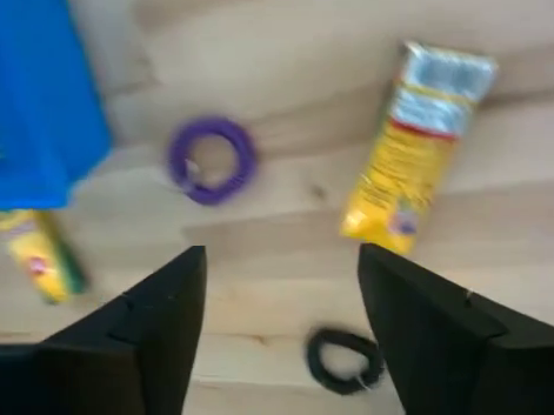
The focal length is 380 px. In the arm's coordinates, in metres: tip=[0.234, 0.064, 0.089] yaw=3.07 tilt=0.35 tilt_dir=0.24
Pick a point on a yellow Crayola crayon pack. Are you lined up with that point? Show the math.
Yellow Crayola crayon pack: at (40, 252)
Where the gripper would land: (343, 147)
Offset right in the picture ≈ -0.205 m
Offset up in the picture ≈ -0.094 m
Picture right, in the arm's axes = (cos(yaw), sin(yaw)) = (cos(3.07), sin(3.07)) = (-0.997, 0.072)
Picture up, in the arm's axes = (-sin(yaw), cos(yaw)) = (-0.072, -0.997)
Move = offset right × picture right + offset up × picture up = -0.205 × (-0.997, 0.072) + (-0.094) × (-0.072, -0.997) = (0.211, 0.079) m
Goal = tip + move = (0.234, 0.064) + (0.211, 0.079) = (0.445, 0.143) m
Length of the move = √(0.211² + 0.079²) = 0.225 m
Lined up (within 0.02 m)? 0.225 ≥ 0.02, so no
